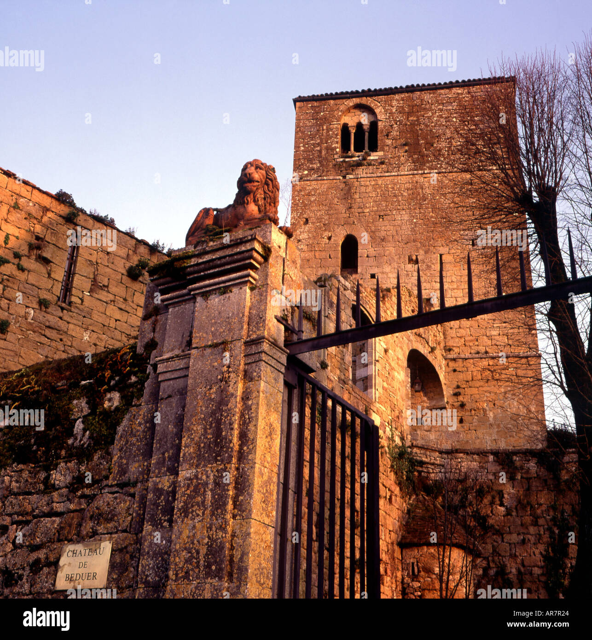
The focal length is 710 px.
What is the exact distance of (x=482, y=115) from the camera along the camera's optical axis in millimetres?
12648

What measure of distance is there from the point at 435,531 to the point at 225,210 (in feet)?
25.2

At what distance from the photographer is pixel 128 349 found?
5.20m

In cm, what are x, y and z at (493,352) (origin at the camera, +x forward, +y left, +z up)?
(1655, -459, -75)

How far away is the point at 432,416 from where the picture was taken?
15430mm

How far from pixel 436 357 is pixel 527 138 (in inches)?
260

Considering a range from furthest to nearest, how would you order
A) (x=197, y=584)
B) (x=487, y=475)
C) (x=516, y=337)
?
1. (x=516, y=337)
2. (x=487, y=475)
3. (x=197, y=584)

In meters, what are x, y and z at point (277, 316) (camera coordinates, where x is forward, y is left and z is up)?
(4.38, 0.11, 0.02)

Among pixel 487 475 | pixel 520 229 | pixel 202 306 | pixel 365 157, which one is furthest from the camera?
pixel 365 157

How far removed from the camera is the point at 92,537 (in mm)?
4422

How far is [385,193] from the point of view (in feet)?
63.1

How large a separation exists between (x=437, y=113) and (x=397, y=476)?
12.0m

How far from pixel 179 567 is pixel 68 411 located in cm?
183

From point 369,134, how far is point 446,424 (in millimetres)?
9140

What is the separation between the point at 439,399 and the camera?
15625 millimetres

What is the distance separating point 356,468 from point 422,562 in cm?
332

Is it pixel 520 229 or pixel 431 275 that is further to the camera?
pixel 431 275

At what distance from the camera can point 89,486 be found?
15.3ft

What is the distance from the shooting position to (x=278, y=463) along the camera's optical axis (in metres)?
4.13

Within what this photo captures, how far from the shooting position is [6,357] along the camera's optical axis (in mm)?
9508

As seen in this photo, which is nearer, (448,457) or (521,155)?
(521,155)

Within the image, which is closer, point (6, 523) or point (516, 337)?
point (6, 523)

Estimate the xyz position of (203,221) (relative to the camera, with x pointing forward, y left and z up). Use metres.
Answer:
(5.07, 0.66, 0.70)
